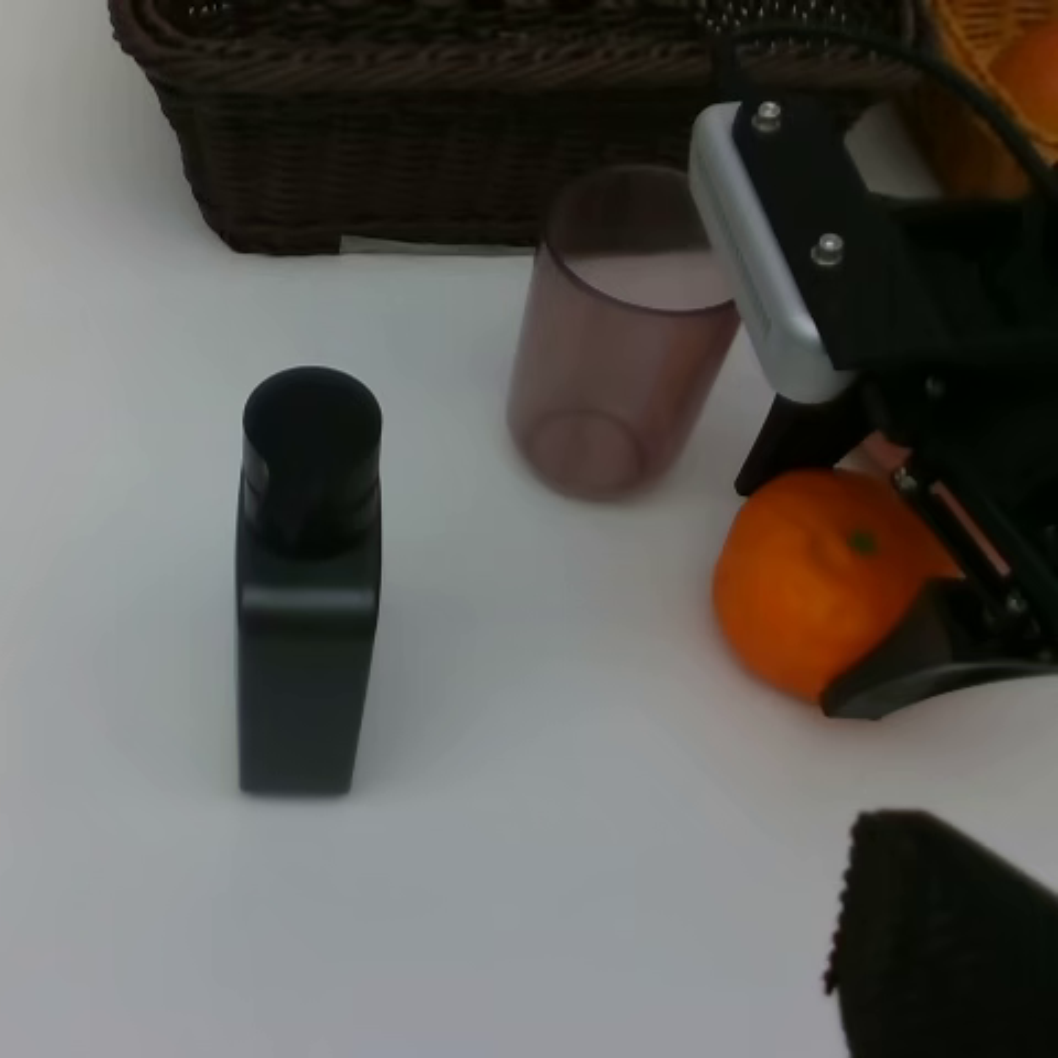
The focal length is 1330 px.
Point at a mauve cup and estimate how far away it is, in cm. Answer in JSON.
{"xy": [618, 355], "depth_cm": 39.9}
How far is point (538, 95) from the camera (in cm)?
46.3
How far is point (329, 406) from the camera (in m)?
0.286
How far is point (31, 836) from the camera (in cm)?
38.3
